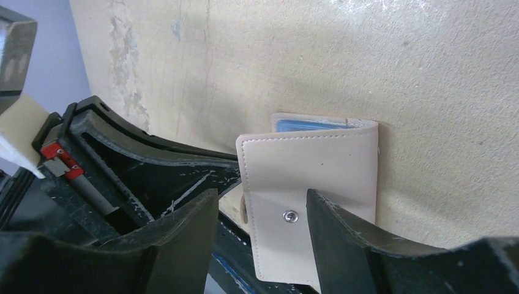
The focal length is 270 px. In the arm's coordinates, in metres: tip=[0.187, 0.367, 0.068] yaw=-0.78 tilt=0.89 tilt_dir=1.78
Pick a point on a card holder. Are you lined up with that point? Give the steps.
Card holder: pixel (321, 158)
Where the gripper would land, going straight down: (271, 192)
Offset right in the image ≈ 0.021 m
Offset up in the image ≈ 0.023 m
Image right, in the arm's axes = (cos(yaw), sin(yaw)) = (cos(-0.78), sin(-0.78)) = (0.711, -0.703)
Image up, in the arm's axes = (-sin(yaw), cos(yaw)) = (0.703, 0.711)
Move = offset right × image right + offset up × image up = 0.021 × (0.711, -0.703) + 0.023 × (0.703, 0.711) = (0.031, 0.002) m
New position = tip + move = (0.187, 0.367) + (0.031, 0.002) = (0.218, 0.369) m
Length of the move = √(0.031² + 0.002²) = 0.031 m
Lined up (within 0.02 m)? 0.031 ≥ 0.02, so no
